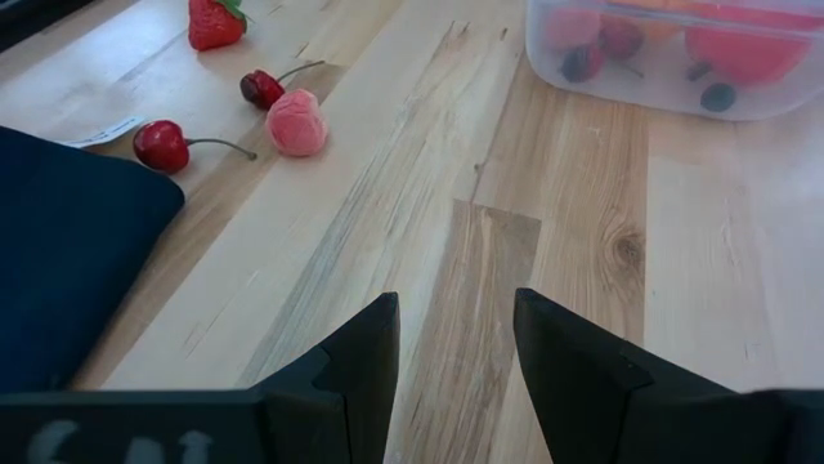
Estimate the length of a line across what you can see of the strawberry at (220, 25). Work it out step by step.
Physical size ≈ 3.5 cm
Edges: (188, 25), (246, 25)
Size in the image = 246 − 188 = 58 px
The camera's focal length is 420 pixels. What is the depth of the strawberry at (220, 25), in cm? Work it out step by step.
Depth = focal length × physical size / size in the image = 420 × 3.5 / 58 = 25.3 cm
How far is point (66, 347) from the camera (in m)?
0.139
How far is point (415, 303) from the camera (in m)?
0.160
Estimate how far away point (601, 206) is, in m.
0.189
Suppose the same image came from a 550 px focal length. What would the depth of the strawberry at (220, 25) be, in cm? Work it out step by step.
Depth = focal length × physical size / size in the image = 550 × 3.5 / 58 = 33.2 cm
